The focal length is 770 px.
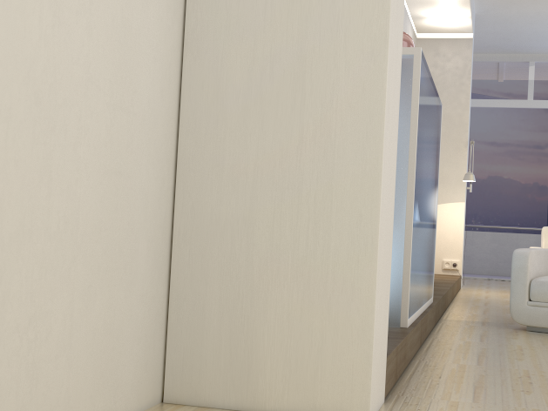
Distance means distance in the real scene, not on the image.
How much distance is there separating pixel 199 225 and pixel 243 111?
0.42m

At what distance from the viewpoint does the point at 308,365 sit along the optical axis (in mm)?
2537

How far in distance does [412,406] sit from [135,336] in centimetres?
103

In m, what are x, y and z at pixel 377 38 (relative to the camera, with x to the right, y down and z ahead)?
(0.34, -0.55, 2.52)

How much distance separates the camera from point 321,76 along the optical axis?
2570 mm

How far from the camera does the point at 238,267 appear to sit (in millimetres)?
2620

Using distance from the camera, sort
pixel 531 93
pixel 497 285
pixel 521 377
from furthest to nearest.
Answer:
pixel 531 93, pixel 497 285, pixel 521 377

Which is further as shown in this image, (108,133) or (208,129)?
(208,129)

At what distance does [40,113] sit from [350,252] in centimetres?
108

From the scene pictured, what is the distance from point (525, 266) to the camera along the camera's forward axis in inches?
208

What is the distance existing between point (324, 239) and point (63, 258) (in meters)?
0.87

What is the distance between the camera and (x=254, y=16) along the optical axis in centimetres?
265

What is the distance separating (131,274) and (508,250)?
11.4 metres

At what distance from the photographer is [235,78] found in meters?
2.65

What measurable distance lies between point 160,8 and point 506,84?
17.2m

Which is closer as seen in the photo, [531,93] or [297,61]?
[297,61]

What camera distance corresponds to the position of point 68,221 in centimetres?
206

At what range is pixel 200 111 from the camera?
8.81ft

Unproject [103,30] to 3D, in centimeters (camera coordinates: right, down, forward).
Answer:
(-47, -49, 220)

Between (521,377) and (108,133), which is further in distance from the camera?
(521,377)

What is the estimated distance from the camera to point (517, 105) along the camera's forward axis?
11942 millimetres

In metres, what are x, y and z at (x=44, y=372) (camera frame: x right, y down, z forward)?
(-0.58, 0.42, 1.99)

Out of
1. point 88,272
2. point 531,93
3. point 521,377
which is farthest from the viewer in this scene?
point 531,93
